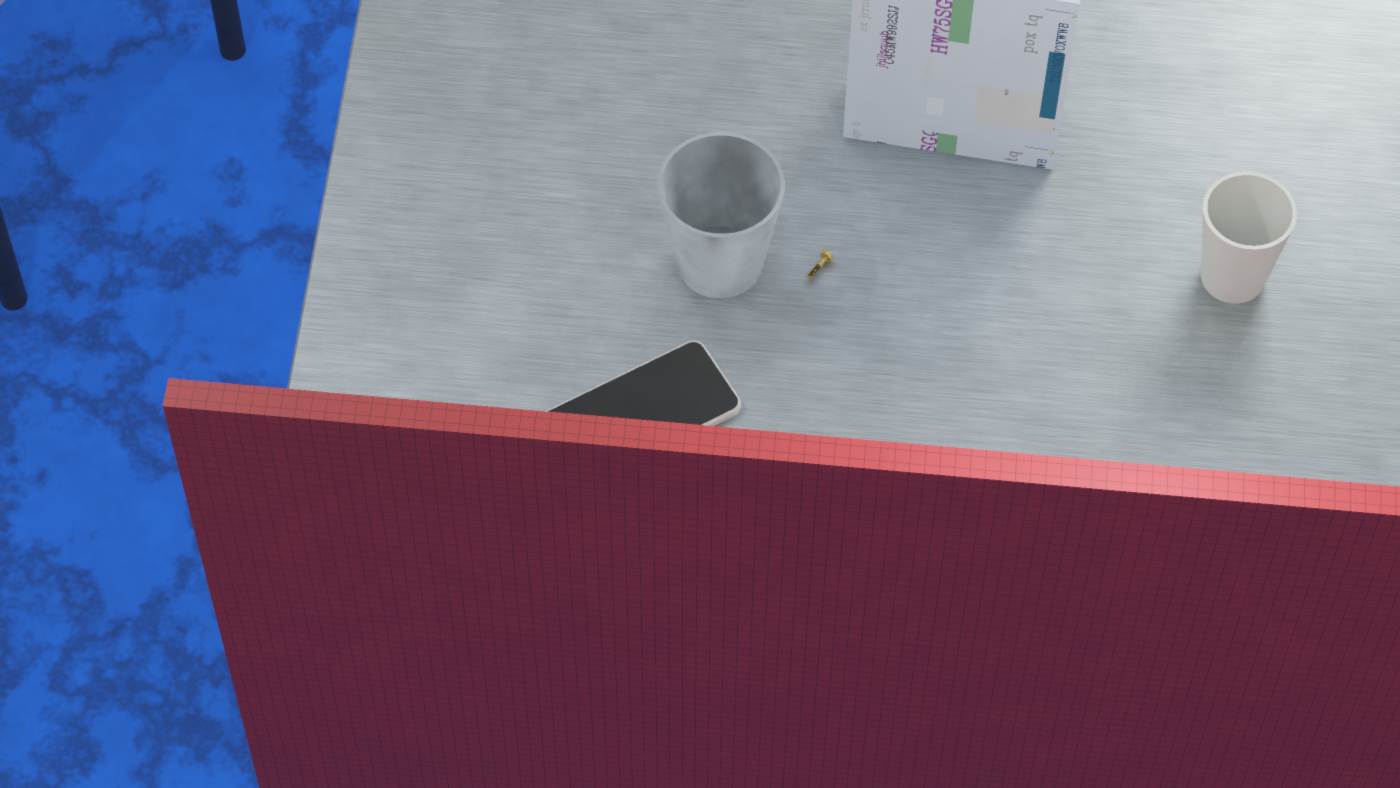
depth from camera for the cup near 720,210
A rough figure will do.
Answer:
It's roughly 2.5 m from the lens.
Estimate how far from the lens pixel 934,220 is. A rough figure will do.
Answer:
Roughly 2.6 m.
depth from camera for the bolt near 825,258
A rough figure will do.
Answer:
About 2.5 m.
How far does pixel 943,418 lie from the point of view of this shot? A rough figure will do.
Answer:
That's 2.5 m.
Could you estimate how far pixel 719,295 is from the camera? A rough figure will do.
Answer:
It's roughly 2.5 m from the lens.
How do pixel 435,448 and pixel 11,362 compare, which is closer to the camera?
Answer:
Pixel 435,448, I think.
